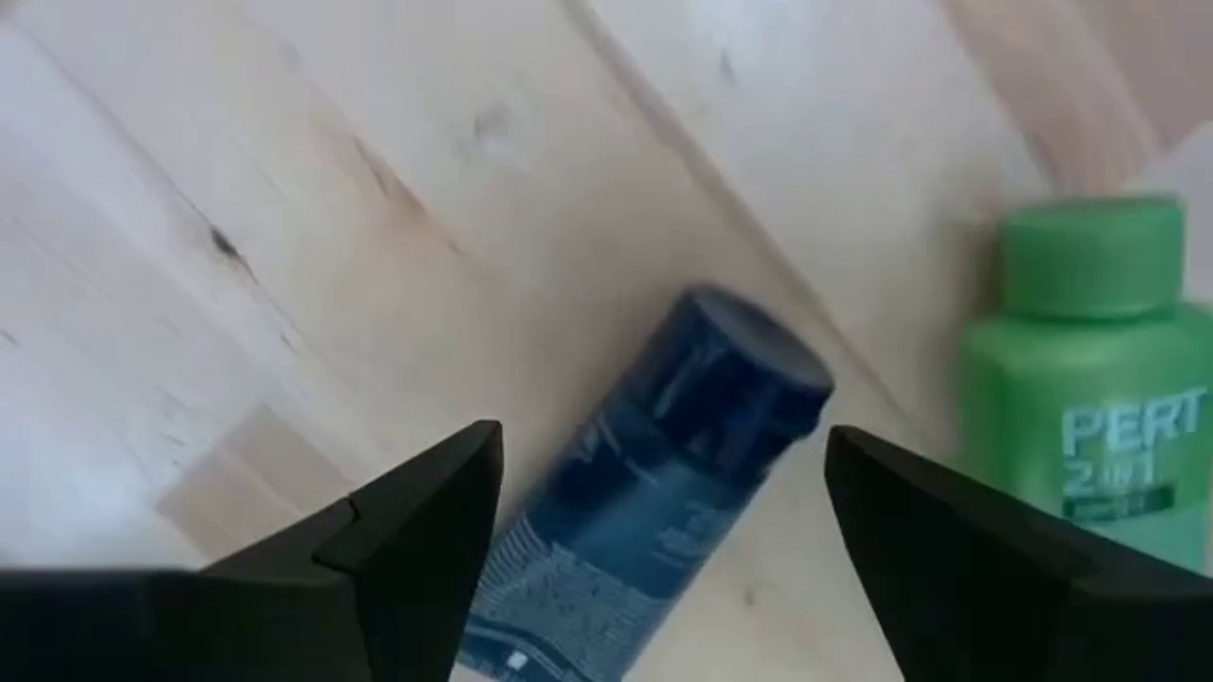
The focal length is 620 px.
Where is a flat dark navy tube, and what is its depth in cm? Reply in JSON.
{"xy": [645, 472], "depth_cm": 10.1}
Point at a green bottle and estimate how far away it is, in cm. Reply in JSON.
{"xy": [1088, 370], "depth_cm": 9.1}
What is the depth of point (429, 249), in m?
0.114
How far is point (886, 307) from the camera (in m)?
0.114
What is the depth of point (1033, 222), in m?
0.093
